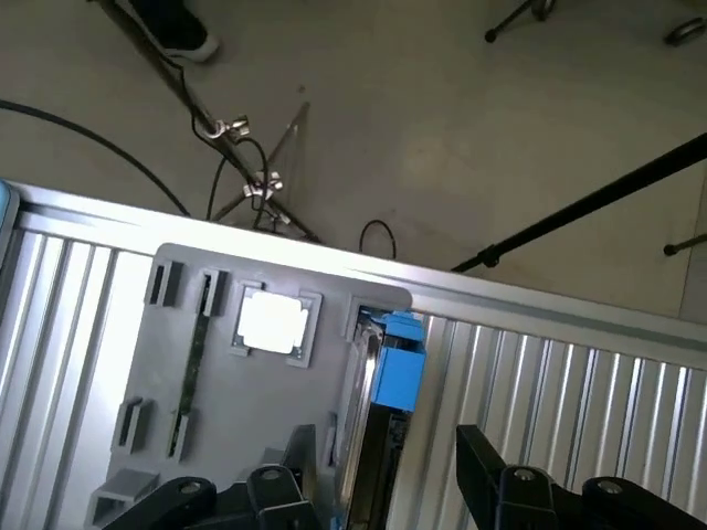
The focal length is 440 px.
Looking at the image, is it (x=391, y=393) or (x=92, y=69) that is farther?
(x=92, y=69)

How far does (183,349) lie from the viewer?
1.120 ft

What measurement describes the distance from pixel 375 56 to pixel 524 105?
17.81 inches

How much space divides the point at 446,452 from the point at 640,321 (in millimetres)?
196

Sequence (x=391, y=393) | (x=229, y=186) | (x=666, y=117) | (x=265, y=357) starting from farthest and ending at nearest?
(x=666, y=117)
(x=229, y=186)
(x=265, y=357)
(x=391, y=393)

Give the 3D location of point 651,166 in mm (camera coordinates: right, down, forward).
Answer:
(308, -107, 444)

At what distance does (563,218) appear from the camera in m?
0.573

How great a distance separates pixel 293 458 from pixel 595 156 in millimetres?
1393

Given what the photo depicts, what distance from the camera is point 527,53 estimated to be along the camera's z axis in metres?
1.257

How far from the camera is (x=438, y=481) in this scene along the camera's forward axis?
349 mm

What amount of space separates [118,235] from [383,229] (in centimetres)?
89.4

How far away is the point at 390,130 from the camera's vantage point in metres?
1.225

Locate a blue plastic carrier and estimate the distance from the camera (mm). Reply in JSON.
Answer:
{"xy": [398, 362], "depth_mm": 195}

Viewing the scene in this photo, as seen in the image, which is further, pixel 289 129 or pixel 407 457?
pixel 289 129

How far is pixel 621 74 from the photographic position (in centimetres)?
126.9

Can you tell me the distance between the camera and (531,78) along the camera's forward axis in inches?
49.38

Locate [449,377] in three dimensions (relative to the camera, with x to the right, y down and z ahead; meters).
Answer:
(0.079, 0.087, 0.354)

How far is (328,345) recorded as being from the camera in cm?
34.6
